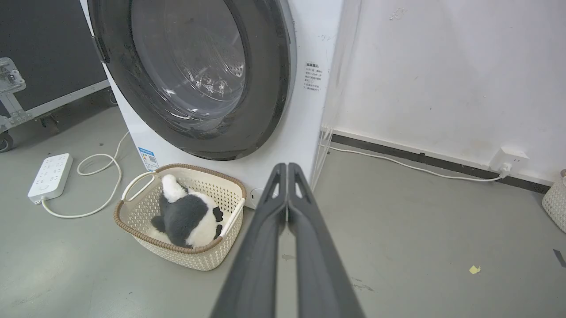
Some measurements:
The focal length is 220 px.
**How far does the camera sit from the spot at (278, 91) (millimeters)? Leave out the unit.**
375

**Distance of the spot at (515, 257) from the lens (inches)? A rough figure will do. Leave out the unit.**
24

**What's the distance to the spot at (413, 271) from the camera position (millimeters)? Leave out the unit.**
586

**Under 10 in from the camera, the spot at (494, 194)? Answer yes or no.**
no

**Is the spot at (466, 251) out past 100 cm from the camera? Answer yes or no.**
no

